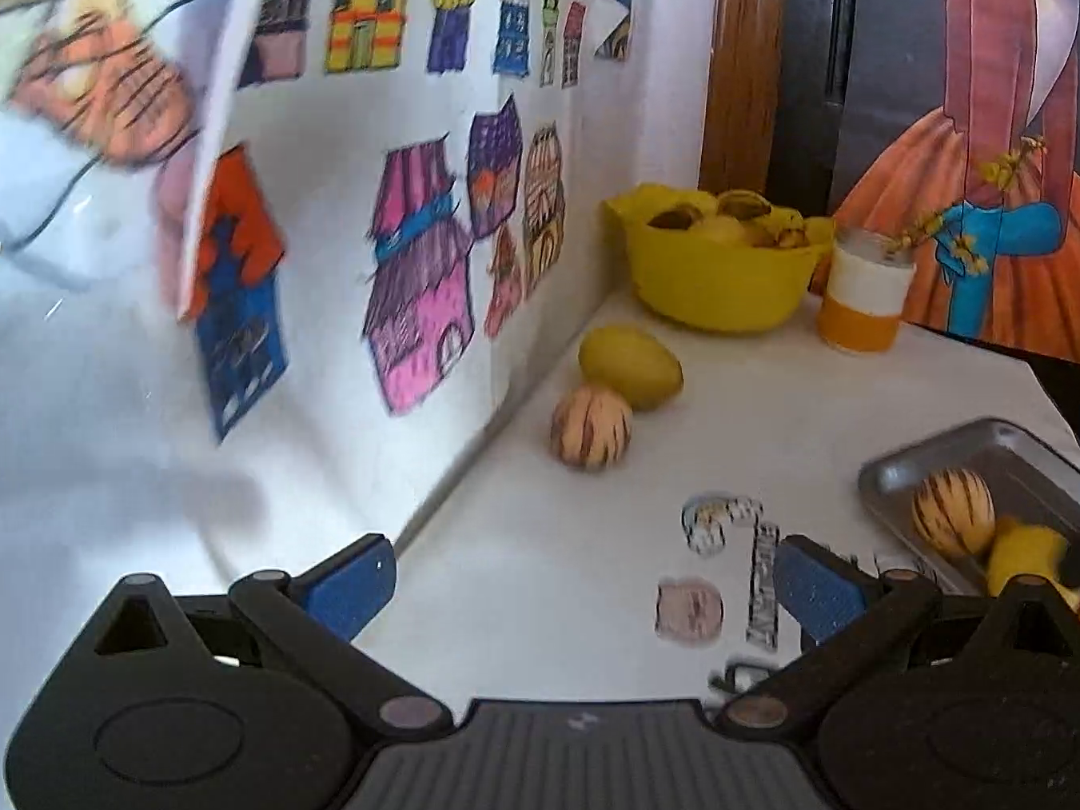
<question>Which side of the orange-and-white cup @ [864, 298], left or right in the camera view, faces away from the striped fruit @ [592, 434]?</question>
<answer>Right.</answer>
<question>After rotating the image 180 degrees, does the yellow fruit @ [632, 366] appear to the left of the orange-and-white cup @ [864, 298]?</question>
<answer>No.</answer>
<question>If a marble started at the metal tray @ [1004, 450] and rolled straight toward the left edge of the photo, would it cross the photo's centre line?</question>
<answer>Yes.</answer>
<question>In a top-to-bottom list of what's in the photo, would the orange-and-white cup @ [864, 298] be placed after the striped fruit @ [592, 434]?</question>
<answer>No.</answer>
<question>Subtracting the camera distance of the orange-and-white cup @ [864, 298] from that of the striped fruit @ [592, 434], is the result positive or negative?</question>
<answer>Negative.</answer>
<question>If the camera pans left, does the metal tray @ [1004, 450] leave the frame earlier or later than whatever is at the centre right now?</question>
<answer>Earlier.</answer>
